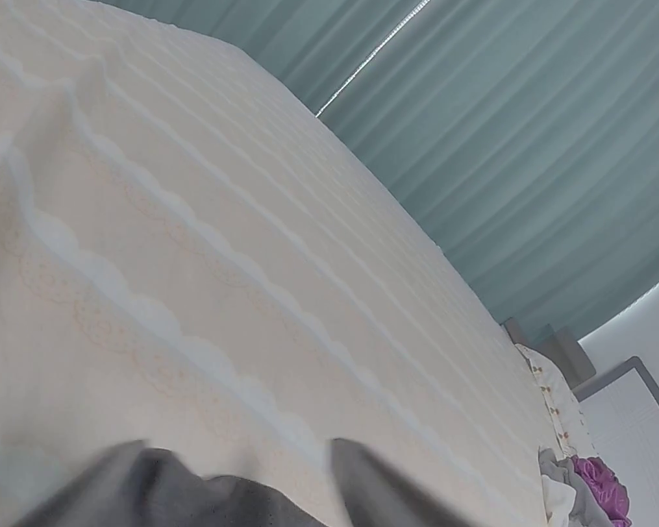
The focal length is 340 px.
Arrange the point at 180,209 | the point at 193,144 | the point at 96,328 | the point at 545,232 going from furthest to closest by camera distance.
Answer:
the point at 545,232, the point at 193,144, the point at 180,209, the point at 96,328

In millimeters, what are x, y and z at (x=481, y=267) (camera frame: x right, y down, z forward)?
(676, 15, 1488)

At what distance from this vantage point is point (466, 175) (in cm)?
131.7

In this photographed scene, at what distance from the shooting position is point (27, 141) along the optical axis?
4.62 inches

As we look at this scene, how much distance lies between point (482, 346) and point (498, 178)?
0.87 m

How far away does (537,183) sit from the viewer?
51.40 inches

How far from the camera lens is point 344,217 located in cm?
45.6

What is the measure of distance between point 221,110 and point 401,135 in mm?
1030

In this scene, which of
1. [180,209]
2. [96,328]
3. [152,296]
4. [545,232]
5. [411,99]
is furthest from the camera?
[545,232]

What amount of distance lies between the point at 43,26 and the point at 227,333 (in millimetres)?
323

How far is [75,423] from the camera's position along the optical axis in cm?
7.4

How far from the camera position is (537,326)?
1.64 m

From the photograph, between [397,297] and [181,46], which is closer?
[397,297]

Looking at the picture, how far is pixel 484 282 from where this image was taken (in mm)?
1522

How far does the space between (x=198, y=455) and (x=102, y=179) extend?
14.2 centimetres

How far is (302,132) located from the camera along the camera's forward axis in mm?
662

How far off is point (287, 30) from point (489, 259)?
1237 millimetres

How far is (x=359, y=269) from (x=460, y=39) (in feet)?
3.94

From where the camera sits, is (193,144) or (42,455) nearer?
(42,455)

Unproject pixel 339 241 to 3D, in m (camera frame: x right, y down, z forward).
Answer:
(0.011, -0.023, 0.366)

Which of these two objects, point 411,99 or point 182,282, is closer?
point 182,282

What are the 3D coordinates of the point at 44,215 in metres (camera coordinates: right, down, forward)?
(-0.115, -0.022, 0.105)

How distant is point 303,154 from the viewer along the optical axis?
0.52 m
